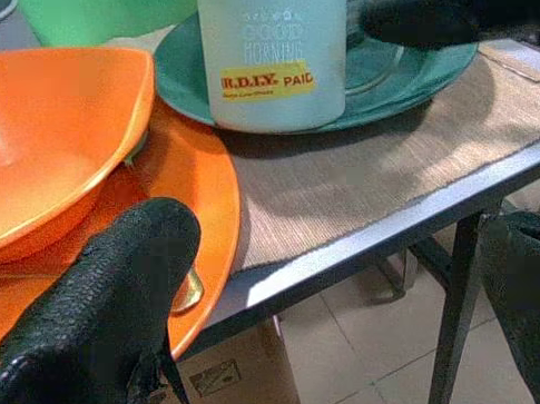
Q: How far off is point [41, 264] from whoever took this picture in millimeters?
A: 229mm.
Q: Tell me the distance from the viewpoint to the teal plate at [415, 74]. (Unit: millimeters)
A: 274mm.
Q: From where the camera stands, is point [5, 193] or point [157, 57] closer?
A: Point [5, 193].
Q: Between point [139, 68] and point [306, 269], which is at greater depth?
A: Point [139, 68].
